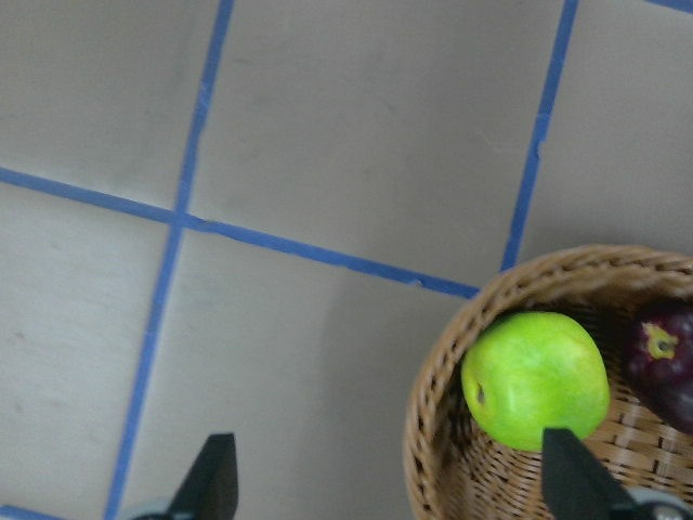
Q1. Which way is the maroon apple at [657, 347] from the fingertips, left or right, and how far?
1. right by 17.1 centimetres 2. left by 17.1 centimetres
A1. 1.

